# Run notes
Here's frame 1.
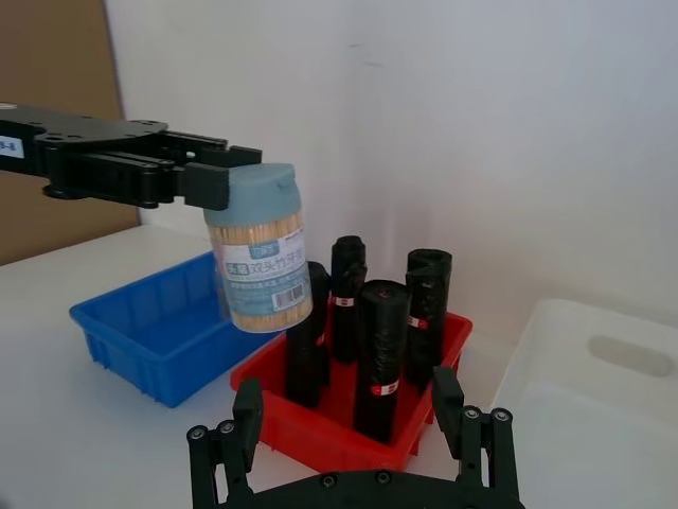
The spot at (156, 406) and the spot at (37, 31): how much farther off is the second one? 0.256m.
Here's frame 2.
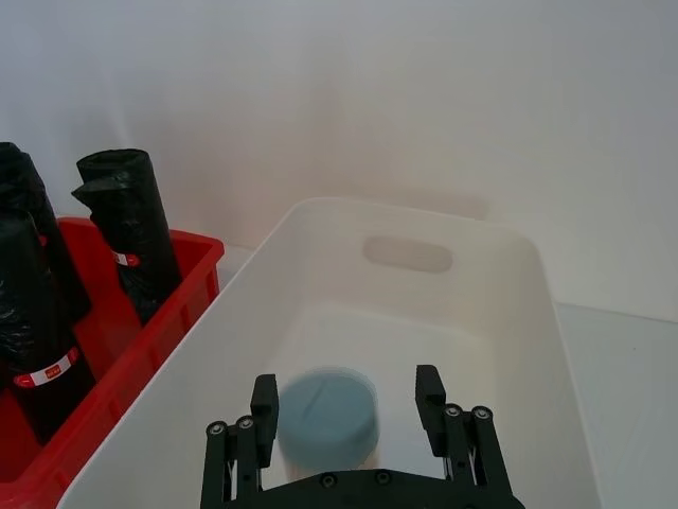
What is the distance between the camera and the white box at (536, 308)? It's about 0.279m away.
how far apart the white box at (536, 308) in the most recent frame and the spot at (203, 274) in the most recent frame Somewhere around 0.253m.
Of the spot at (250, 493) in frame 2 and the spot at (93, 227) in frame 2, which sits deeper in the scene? The spot at (93, 227) in frame 2, by depth.
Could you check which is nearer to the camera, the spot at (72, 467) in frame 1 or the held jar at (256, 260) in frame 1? The held jar at (256, 260) in frame 1 is closest.
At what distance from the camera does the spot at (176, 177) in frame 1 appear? Roughly 0.183m from the viewpoint.
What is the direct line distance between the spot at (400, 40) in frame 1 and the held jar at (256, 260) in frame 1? 0.446m or so.
